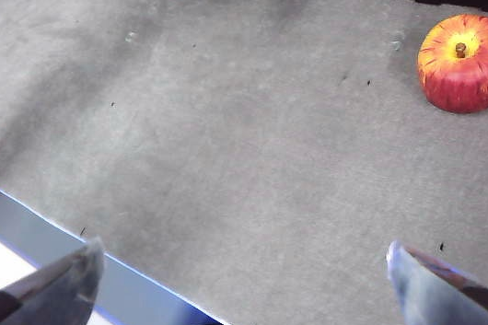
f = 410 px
the apple at (465,62) horizontal side vs hand	right
Image vertical correction to aim the jaws at the apple at (465,62)	up
